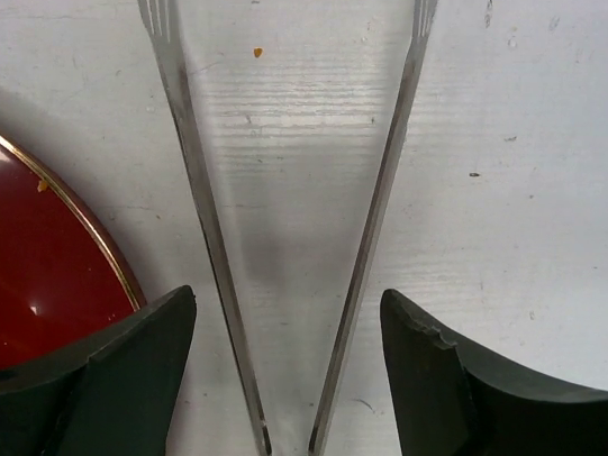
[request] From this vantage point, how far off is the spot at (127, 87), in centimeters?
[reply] The spot at (127, 87) sits about 19.3 cm away.
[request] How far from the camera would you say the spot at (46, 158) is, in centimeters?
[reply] It's 19.9 cm away.
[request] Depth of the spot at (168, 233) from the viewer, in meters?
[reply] About 0.204 m from the camera.
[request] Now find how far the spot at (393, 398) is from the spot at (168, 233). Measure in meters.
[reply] Best guess: 0.127 m.
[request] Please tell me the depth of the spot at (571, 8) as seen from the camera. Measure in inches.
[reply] Around 7.3 in.
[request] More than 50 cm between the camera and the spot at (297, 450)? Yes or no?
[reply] No.
